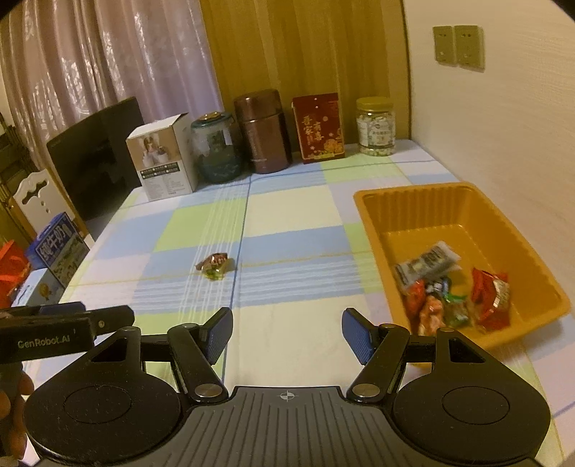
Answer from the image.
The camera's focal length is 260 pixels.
- Euclidean distance the surface at (298, 271) to the surface at (135, 54): 1626mm
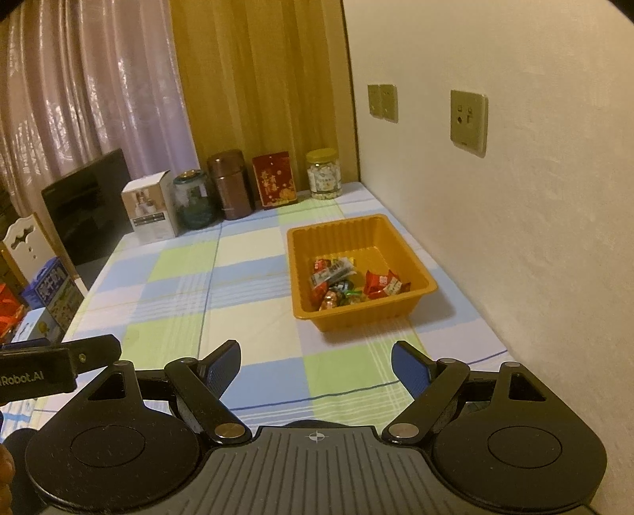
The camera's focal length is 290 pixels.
- Euclidean distance the surface at (334, 117) to the surface at (318, 352): 729mm
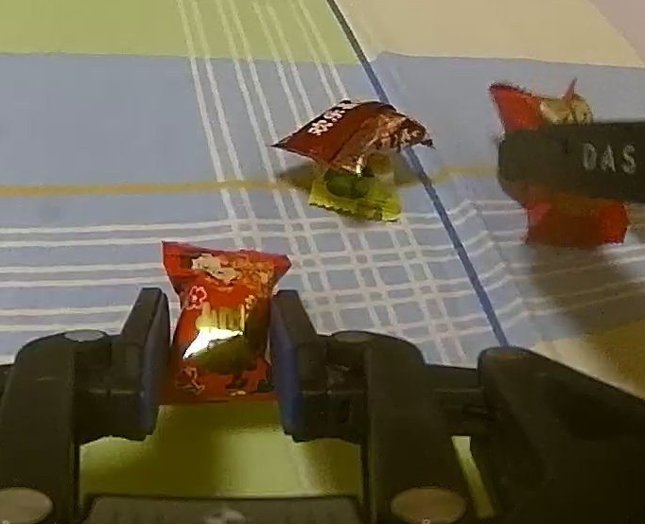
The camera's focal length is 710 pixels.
- Euclidean distance the surface at (236, 38) to the surface at (639, 7): 279mm
